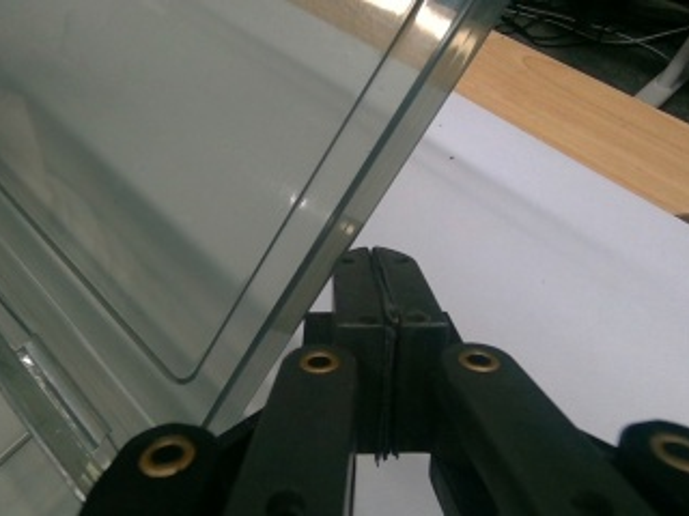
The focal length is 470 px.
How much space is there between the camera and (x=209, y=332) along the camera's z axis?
0.120 m

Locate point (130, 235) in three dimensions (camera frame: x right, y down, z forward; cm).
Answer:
(-6.6, -0.7, 14.2)

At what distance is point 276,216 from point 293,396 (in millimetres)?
73

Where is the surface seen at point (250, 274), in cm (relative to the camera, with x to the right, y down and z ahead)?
(-2.5, 0.4, 12.3)

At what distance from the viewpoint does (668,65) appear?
1.284 meters

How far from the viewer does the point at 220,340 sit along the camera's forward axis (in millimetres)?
117

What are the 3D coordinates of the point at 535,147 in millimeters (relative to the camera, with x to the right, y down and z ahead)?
(89, -52, 223)

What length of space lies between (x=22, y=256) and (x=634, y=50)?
1.731 meters

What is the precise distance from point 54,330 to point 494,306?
143 millimetres

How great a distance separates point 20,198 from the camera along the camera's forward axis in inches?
6.20

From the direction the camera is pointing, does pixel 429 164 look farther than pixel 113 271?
Yes

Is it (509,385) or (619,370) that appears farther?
(619,370)

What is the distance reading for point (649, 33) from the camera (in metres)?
1.448

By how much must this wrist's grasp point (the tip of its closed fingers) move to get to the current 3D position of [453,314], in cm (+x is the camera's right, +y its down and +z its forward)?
(3.4, 1.4, 5.8)

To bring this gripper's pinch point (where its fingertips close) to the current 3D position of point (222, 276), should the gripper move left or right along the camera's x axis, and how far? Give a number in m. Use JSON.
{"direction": "left", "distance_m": 0.038}

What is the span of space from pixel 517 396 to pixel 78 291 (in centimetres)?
12.4

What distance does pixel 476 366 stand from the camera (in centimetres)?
7.1

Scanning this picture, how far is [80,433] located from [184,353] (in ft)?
0.093

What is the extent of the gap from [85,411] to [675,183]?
0.274 metres

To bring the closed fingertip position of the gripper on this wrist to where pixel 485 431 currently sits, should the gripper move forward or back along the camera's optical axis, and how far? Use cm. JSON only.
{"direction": "back", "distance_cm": 5.6}

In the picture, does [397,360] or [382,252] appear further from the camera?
[382,252]

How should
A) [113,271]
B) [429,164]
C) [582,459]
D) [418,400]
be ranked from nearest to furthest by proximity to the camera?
[582,459]
[418,400]
[113,271]
[429,164]

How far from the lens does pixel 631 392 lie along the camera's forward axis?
0.158 meters

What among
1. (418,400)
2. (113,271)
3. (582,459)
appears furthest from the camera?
(113,271)

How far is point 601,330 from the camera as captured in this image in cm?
17.1

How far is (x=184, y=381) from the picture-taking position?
114 mm

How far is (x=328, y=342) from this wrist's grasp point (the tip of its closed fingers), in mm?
32
